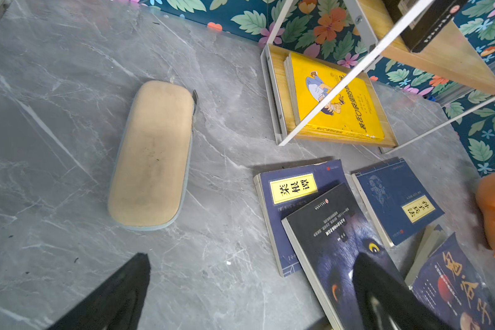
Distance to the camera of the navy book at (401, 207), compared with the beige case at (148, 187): farther.
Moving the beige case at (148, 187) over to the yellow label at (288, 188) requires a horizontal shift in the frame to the right.
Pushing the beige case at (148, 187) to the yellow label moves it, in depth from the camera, farther
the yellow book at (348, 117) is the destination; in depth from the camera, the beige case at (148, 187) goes farther
